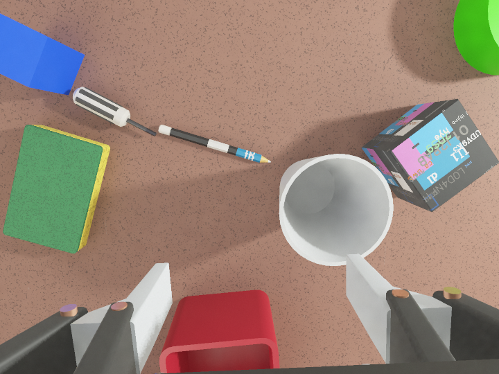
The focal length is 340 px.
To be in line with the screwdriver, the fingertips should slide 140 millimetres left.
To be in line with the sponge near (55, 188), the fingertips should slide 190 millimetres left.
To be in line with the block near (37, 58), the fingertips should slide 172 millimetres left.
